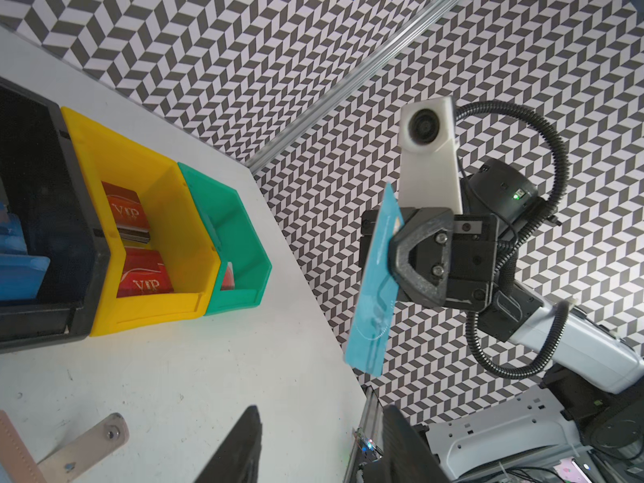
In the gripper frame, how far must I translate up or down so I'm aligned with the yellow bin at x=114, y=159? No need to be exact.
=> up by 2 inches
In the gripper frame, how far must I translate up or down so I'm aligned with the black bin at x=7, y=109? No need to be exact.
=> up by 4 inches
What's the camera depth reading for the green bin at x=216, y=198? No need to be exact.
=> 17 inches
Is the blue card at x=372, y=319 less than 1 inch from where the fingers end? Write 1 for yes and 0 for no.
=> 0
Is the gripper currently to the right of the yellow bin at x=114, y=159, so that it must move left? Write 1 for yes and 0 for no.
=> 1
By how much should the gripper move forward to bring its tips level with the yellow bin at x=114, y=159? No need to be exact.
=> 10 inches
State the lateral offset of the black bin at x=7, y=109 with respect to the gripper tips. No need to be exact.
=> left by 9 inches
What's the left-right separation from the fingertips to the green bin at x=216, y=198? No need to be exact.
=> left by 6 inches
